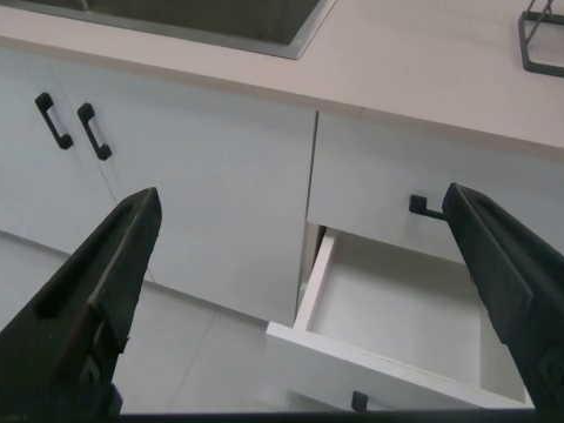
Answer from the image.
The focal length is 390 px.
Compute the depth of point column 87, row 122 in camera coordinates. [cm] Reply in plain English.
The estimated depth of point column 87, row 122 from the camera is 53.1 cm.
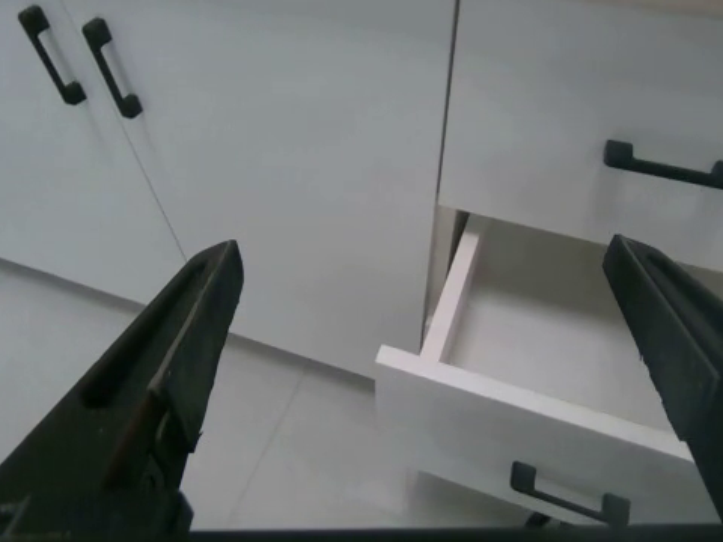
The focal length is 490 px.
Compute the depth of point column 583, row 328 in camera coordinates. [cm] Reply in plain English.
The estimated depth of point column 583, row 328 from the camera is 58.2 cm.
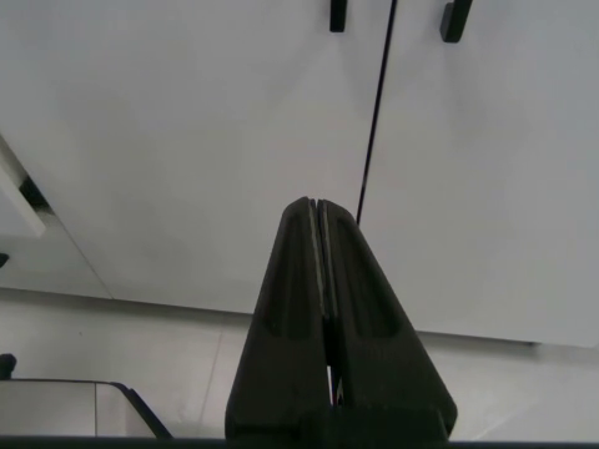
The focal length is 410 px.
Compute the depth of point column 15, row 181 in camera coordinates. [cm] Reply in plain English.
The estimated depth of point column 15, row 181 from the camera is 45.1 cm.
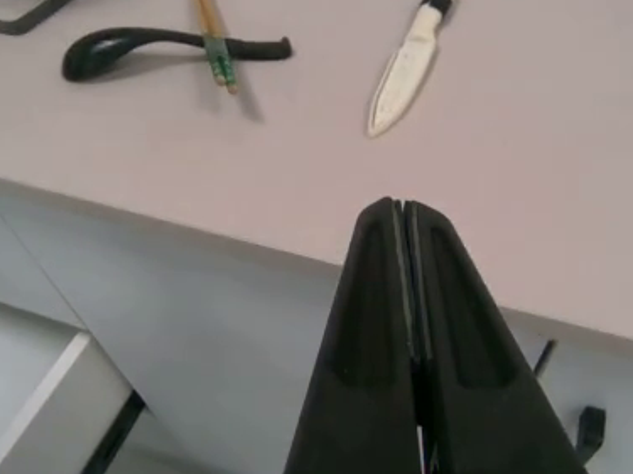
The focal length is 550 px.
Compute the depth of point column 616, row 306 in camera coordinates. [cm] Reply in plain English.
The estimated depth of point column 616, row 306 from the camera is 25.4 cm.
